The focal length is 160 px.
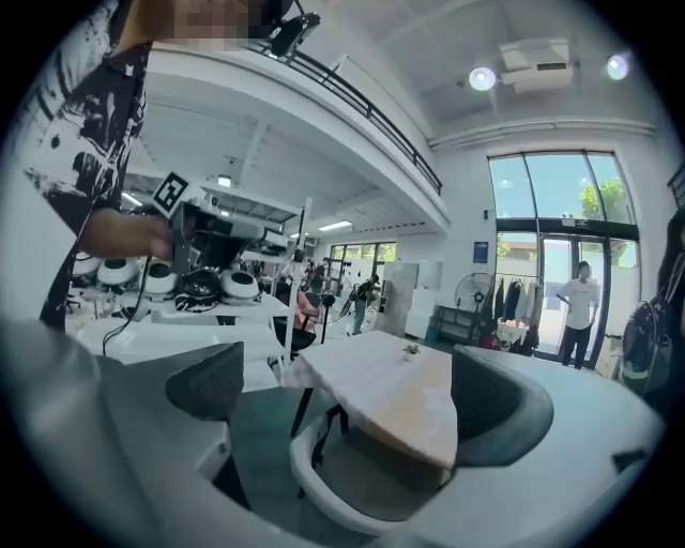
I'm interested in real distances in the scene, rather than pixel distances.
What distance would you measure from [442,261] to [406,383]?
3843 mm

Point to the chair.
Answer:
[322, 481]

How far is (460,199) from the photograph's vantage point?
3350 mm

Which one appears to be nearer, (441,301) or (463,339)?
(463,339)

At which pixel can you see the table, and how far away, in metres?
(375, 391), 0.491 metres

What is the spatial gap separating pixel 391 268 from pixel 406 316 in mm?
1301

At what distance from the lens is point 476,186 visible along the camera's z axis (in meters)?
3.047

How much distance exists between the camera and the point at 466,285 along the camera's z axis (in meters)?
3.121

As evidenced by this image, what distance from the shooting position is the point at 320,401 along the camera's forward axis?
1224 mm

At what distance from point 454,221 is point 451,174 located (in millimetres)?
1359

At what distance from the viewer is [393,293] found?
4.026 m

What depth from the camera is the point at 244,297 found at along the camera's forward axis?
1.124 metres

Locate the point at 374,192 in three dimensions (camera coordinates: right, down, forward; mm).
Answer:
(585, -1451, 2776)

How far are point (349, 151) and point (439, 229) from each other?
2.850 metres

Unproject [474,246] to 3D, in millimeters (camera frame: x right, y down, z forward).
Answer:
(3023, -557, 3081)

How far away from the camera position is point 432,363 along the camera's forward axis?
0.721 metres

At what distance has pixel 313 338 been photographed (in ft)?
7.530

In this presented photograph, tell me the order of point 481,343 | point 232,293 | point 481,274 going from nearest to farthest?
point 232,293
point 481,343
point 481,274

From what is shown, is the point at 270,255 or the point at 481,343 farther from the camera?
the point at 481,343
